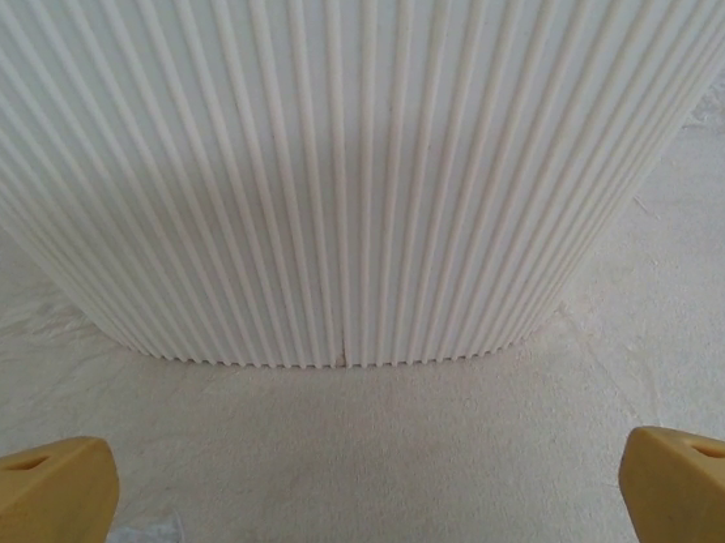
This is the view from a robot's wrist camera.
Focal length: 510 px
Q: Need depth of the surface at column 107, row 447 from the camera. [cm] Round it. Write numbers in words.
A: nine centimetres
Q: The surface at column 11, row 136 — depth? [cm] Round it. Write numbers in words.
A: nine centimetres
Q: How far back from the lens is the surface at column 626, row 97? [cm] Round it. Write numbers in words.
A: ten centimetres
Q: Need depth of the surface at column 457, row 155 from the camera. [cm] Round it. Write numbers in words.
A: ten centimetres
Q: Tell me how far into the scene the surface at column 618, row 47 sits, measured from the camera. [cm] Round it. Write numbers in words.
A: nine centimetres
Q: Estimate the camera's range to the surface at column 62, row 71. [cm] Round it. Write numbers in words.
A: eight centimetres
